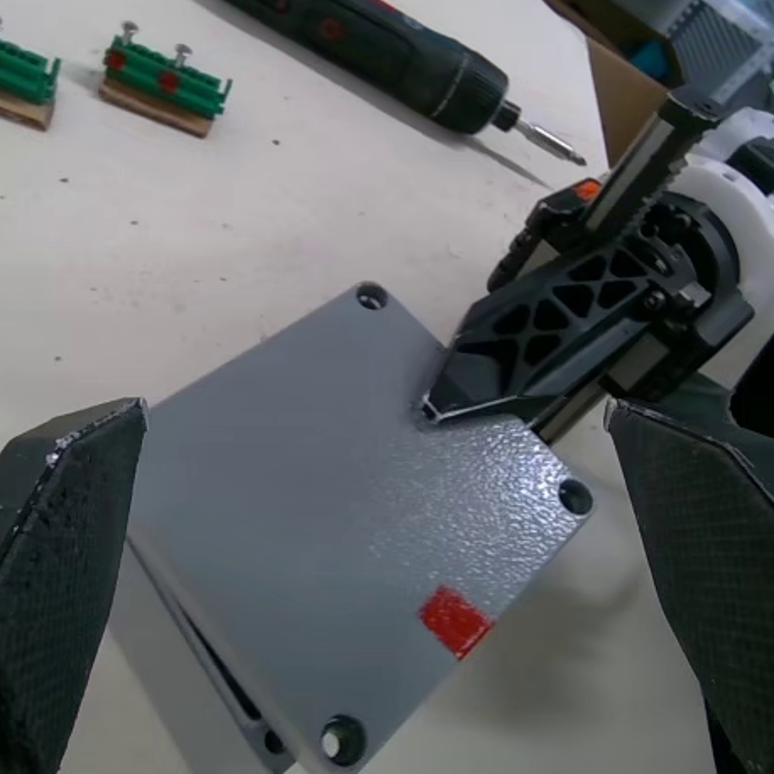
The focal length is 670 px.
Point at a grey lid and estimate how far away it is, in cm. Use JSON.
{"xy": [332, 555], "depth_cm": 12.4}
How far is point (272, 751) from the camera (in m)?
0.120
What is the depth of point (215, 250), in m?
0.231
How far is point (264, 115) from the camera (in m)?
0.289
